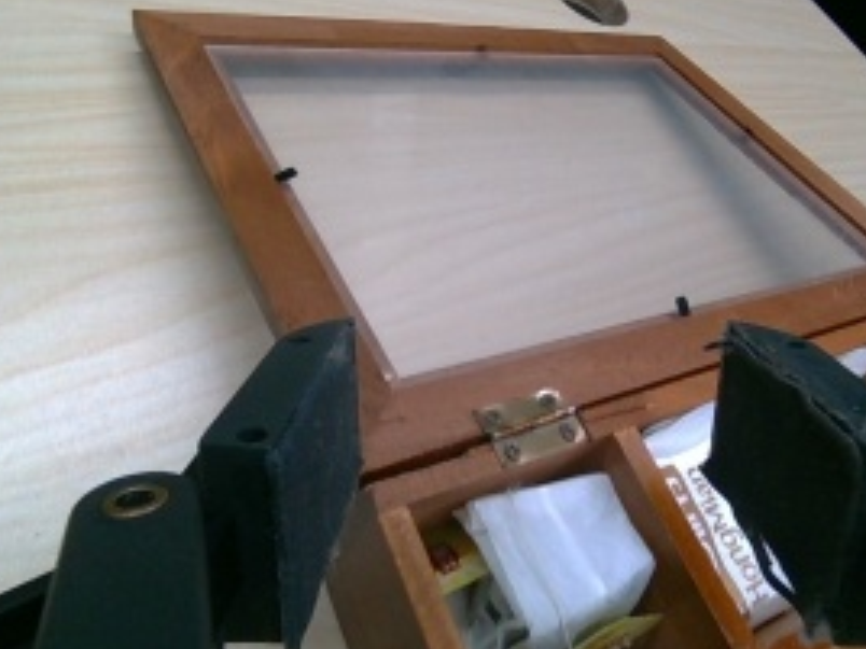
check: width of the hinge @ <531, 424> < 3.2 cm? Write 1 for yes and 0 for no.
Answer:
1
Find the distance between the lid @ <508, 192> and the camera. [cm]
Answer:
28 cm
